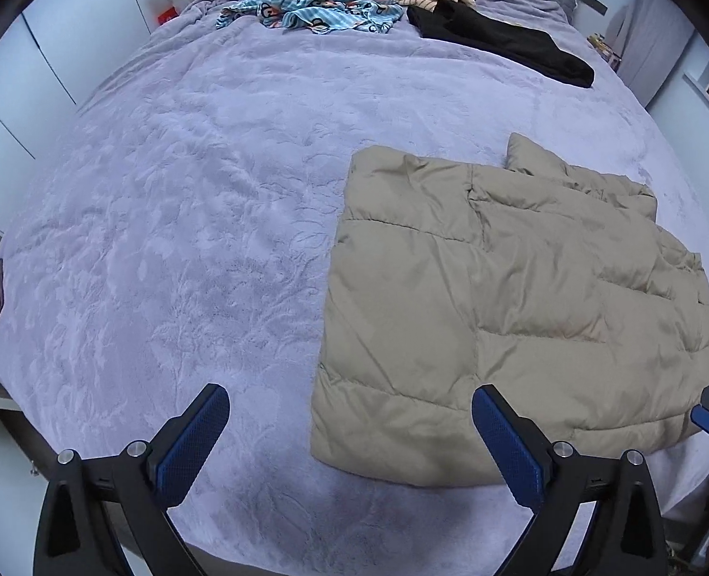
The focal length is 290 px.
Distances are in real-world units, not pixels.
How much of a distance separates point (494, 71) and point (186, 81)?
2.053 ft

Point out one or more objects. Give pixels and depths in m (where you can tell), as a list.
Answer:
- black garment (503,43)
- tan quilted puffer jacket (503,305): 0.203 m
- lilac bed cover (180,225): 0.294 m
- blue monkey-print garment (313,11)

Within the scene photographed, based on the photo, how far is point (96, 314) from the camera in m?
0.243

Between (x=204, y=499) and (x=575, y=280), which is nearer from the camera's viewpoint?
(x=204, y=499)

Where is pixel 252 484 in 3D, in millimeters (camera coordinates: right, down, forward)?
(-77, 148, 179)

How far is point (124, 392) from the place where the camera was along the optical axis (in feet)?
0.671

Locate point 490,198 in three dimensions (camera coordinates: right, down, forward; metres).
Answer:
(0.121, -0.081, 0.237)

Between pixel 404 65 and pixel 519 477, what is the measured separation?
1.965ft

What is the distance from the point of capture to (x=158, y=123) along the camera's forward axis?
14.59 inches

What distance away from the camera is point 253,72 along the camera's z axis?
0.417 metres

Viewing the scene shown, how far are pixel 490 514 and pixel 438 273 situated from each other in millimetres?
201

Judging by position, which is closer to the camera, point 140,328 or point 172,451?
point 172,451

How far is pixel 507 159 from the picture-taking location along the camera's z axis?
31.0 cm

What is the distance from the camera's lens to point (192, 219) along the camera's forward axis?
298mm

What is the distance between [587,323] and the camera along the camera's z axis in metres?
0.189

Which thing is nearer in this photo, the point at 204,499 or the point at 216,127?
the point at 204,499

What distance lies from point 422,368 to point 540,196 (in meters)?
0.202

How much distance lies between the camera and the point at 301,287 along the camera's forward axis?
270 mm
